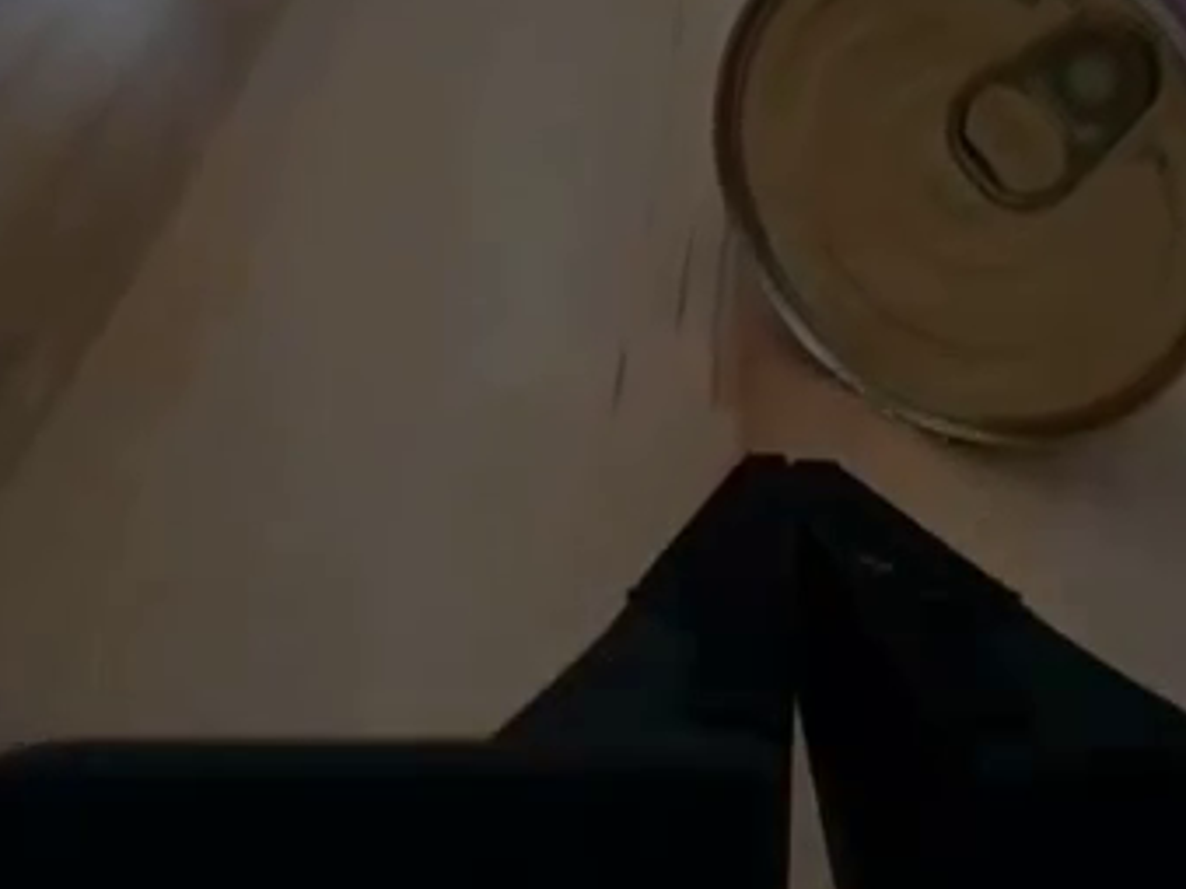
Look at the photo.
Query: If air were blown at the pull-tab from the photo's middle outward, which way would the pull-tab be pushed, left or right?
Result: Right
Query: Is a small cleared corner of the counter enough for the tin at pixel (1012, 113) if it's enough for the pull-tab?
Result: No
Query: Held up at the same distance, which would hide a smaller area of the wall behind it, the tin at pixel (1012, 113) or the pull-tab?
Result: The pull-tab
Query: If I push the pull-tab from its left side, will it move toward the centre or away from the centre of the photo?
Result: Away from the centre
